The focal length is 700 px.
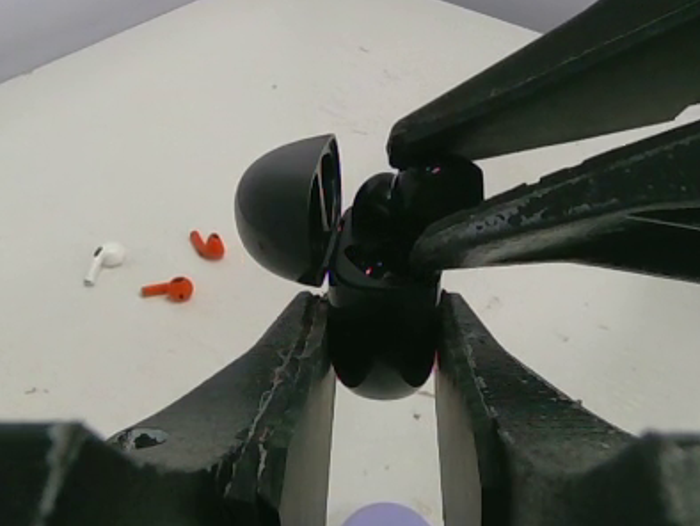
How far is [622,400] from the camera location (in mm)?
399

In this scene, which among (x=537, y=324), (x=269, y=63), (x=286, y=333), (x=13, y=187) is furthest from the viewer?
(x=269, y=63)

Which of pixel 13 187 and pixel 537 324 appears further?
pixel 13 187

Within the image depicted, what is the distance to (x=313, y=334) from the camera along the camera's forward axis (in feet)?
0.38

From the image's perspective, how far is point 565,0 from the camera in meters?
0.75

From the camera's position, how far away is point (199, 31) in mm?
702

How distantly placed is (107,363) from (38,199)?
164mm

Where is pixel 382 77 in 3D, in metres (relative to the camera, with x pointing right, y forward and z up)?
(0.032, 0.656, 0.177)

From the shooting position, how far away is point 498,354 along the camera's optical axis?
10.6 centimetres

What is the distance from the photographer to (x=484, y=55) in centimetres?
69.8

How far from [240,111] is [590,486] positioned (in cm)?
58.5

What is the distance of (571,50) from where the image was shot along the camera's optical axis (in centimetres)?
9.9

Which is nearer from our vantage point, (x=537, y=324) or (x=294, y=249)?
(x=294, y=249)

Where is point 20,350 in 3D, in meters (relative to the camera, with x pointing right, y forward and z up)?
(-0.186, 0.405, -0.049)

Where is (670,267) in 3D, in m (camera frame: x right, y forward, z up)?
(0.058, 0.124, -0.001)

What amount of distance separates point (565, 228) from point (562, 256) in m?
0.02

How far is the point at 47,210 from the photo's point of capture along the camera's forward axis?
49.3cm

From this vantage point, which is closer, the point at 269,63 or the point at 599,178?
the point at 599,178

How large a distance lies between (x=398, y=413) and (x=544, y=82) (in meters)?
0.30

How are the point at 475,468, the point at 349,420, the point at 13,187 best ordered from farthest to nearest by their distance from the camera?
the point at 13,187
the point at 349,420
the point at 475,468

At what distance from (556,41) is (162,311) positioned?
14.43 inches

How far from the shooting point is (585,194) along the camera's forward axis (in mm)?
97

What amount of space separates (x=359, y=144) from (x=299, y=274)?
461 mm
